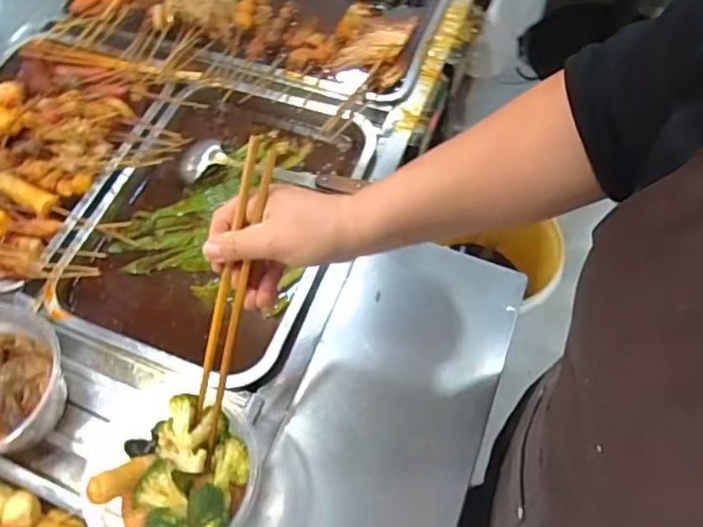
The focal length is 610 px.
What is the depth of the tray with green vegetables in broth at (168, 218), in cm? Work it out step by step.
Endpoints: (262, 97), (143, 354)
Physical size ≈ 35.0 cm
Size in pixels = √((262 - 143)² + (354 - 97)²) = 283 px
Depth = focal length · physical size / size in pixels = 610 · 35.0 / 283 = 75.4 cm
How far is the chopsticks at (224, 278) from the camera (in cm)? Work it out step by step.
Endpoints: (259, 136), (201, 420)
Physical size ≈ 24.9 cm
Size in pixels = √((259 - 201)² + (420 - 136)²) = 290 px
Depth = focal length · physical size / size in pixels = 610 · 24.9 / 290 = 52.4 cm
